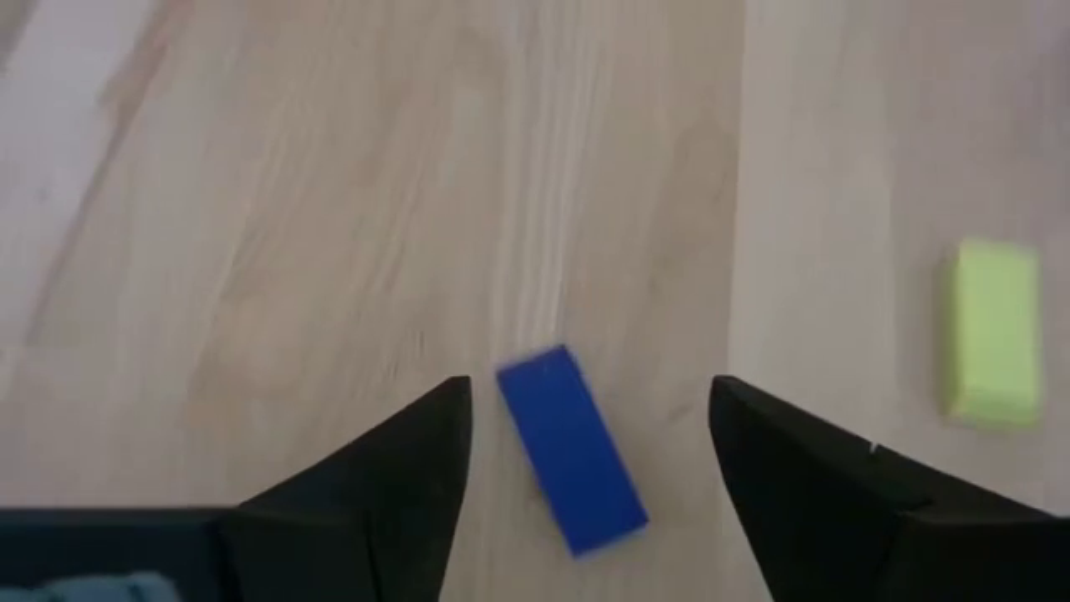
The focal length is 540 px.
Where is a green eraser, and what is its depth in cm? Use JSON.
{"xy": [997, 268], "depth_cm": 15.6}
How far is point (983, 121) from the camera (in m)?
0.176
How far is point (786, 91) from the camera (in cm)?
17.7
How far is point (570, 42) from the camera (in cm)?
18.1
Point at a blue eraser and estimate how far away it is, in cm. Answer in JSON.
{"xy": [580, 474], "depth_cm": 13.3}
